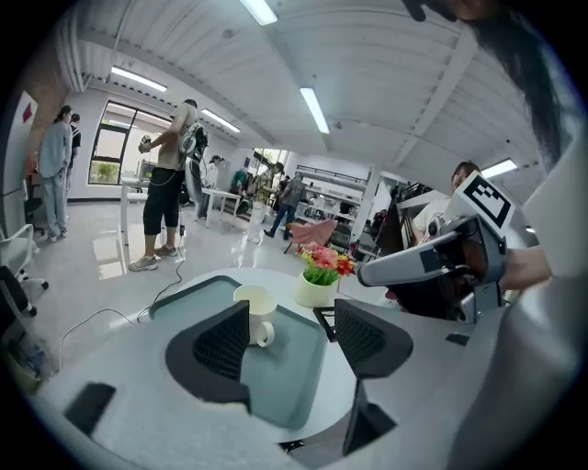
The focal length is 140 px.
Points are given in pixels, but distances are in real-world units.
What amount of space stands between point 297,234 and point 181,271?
67.53 inches

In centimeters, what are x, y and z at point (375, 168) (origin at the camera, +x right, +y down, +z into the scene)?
(212.8, -173.5, 313.9)

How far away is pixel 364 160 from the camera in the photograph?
3.299 meters

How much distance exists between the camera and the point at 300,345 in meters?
0.247

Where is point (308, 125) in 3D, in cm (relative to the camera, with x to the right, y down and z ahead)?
(33.1, -255.3, 274.2)

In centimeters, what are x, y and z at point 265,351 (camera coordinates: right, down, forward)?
(-5.3, 22.1, 21.4)

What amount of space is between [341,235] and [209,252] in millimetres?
2635

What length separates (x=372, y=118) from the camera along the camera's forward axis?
1840 mm

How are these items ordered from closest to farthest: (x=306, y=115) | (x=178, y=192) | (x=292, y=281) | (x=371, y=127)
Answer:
(x=292, y=281) < (x=178, y=192) < (x=371, y=127) < (x=306, y=115)

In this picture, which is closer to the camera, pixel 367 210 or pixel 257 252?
pixel 257 252

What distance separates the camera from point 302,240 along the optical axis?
7.634 ft

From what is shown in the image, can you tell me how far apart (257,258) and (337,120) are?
117.05 inches

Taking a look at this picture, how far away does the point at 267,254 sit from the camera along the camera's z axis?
231.6 cm

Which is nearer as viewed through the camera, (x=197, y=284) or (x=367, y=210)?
(x=197, y=284)

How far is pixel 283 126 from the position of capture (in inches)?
120.12

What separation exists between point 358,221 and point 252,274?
3318 mm

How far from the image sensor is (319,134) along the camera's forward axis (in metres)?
2.994

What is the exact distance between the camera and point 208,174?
8.859 feet

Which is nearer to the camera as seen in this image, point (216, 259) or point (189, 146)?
point (189, 146)

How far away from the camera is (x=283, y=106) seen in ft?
7.309

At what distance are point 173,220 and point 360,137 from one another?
144.06 inches

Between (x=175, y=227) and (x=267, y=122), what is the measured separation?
11.079 ft

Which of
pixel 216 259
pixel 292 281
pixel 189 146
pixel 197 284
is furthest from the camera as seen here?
pixel 216 259
